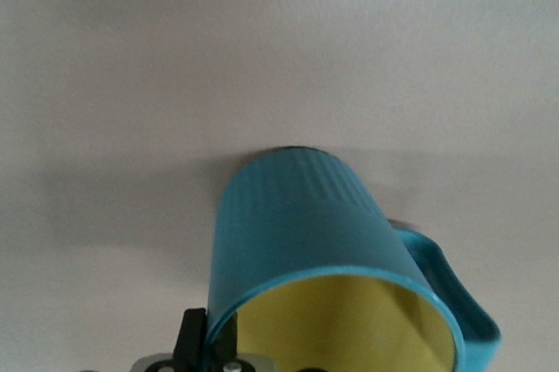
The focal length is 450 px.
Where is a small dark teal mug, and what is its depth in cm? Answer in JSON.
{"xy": [330, 289], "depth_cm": 21.6}
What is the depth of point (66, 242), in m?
0.229
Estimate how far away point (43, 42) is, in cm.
18.5
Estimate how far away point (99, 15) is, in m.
0.180
